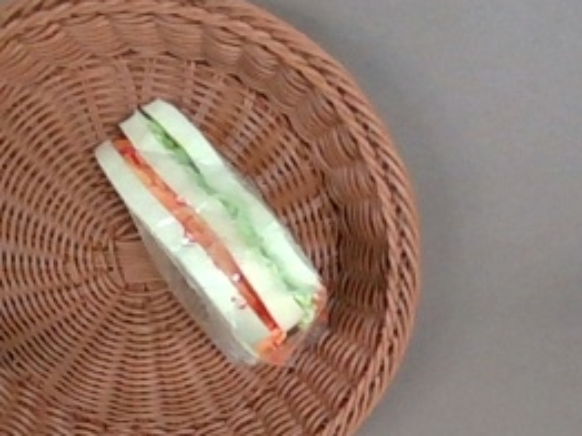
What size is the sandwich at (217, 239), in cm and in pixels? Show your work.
Real size ~ 14.5 cm
Endpoints: (128, 118), (294, 344)
Size in pixels = sqrt((294 - 128)**2 + (344 - 118)**2) = 280 px
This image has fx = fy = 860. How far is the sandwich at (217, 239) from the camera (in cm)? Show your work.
Depth = focal length * real size / size in pixels = 860 * 14.5 / 280 = 44.5 cm
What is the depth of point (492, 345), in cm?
51.9
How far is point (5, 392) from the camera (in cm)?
50.3
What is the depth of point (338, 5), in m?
0.449
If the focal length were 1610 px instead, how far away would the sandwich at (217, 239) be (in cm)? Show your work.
Depth = focal length * real size / size in pixels = 1610 * 14.5 / 280 = 83.4 cm
